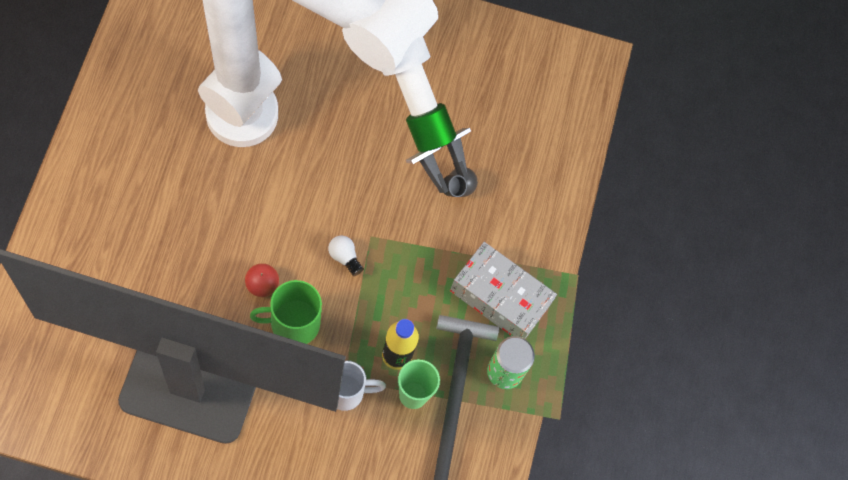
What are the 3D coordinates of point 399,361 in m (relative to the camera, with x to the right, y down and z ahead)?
(-0.043, 0.213, 2.329)

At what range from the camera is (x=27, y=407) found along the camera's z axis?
7.531 feet

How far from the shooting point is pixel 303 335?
7.618ft

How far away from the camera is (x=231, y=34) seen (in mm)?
2169

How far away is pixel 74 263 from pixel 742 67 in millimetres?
2041

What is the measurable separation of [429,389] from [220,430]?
0.370 metres

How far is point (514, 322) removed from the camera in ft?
7.760

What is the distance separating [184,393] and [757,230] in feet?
5.893

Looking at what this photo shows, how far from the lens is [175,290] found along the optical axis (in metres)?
2.393

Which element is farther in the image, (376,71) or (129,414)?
(376,71)

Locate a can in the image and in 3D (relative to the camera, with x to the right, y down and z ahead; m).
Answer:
(510,362), at (0.148, 0.210, 2.280)

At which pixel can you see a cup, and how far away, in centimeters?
[417, 383], 237.2 centimeters

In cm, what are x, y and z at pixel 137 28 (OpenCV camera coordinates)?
(-55.3, -40.8, 256.8)

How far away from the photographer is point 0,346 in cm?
232.8

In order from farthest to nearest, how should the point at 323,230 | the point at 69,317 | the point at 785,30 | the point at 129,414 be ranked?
the point at 785,30 → the point at 323,230 → the point at 129,414 → the point at 69,317

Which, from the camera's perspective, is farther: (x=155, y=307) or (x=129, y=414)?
(x=129, y=414)

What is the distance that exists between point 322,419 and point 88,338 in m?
0.437

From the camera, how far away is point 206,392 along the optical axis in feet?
7.627

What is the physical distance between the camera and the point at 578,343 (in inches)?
131.66
